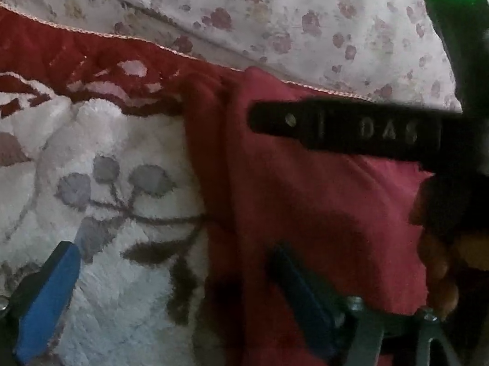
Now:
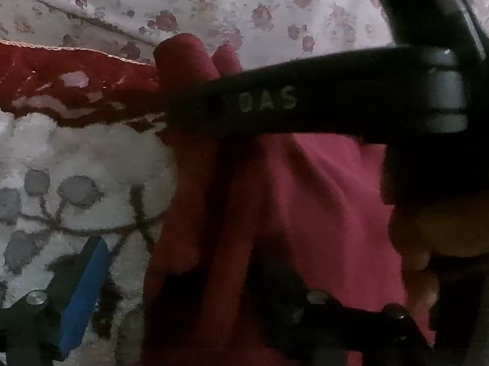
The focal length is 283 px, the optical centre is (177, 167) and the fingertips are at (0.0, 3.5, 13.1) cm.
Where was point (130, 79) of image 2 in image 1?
[185, 72]
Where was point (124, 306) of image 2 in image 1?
[199, 294]
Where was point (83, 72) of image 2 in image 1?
[141, 62]
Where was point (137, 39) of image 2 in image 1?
[190, 34]
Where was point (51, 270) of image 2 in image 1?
[127, 258]
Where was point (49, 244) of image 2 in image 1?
[123, 232]
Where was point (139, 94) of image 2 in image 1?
[197, 88]
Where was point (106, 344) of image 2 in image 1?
[183, 330]
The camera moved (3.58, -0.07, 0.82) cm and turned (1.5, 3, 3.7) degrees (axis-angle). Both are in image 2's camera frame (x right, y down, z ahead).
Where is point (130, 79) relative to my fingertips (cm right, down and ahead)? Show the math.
Match in image 1: (185, 72)
Lens distortion: too large to triangulate
Depth ≈ 27.6 cm
Right of the camera ≈ -4.8 cm
Down from the camera ≈ -9.1 cm
From the fingertips = (right, down, depth) − fingertips = (-4.8, -9.1, 27.6) − (0.0, 3.5, 13.1) = (-4.8, -12.6, 14.5) cm
Between the fingers? no
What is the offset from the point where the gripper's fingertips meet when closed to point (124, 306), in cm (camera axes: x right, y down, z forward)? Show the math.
Match in image 1: (199, 294)
Lens distortion: too large to triangulate
Depth ≈ 12.7 cm
Right of the camera ≈ -2.6 cm
Down from the camera ≈ 6.9 cm
From the fingertips = (right, down, depth) − fingertips = (-2.6, 6.9, 12.7) − (0.0, 3.5, 13.1) = (-2.6, 3.4, -0.4) cm
Between the fingers? no
